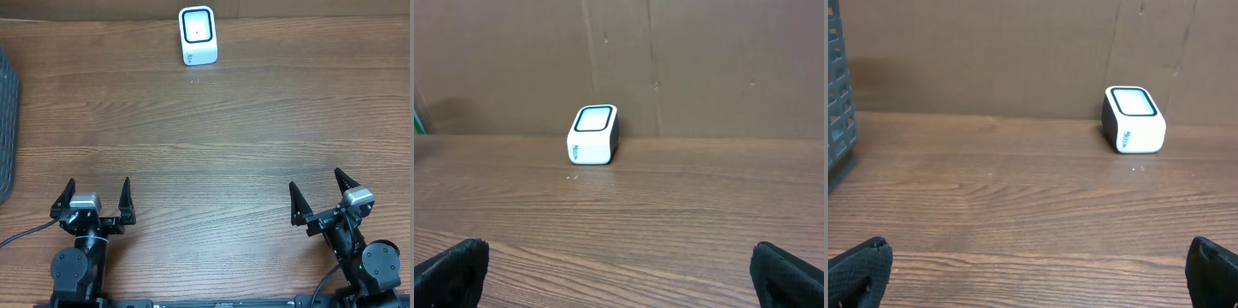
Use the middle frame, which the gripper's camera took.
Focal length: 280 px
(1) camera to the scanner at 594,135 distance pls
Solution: Maybe 54.9 centimeters.
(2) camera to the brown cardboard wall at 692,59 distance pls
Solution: Maybe 55.9 centimeters.
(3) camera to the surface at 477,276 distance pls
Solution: Maybe 9.1 centimeters.
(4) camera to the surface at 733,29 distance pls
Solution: Maybe 51.1 centimeters.
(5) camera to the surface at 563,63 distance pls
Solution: Maybe 66.1 centimeters.
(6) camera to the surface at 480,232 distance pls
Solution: Maybe 41.6 centimeters.
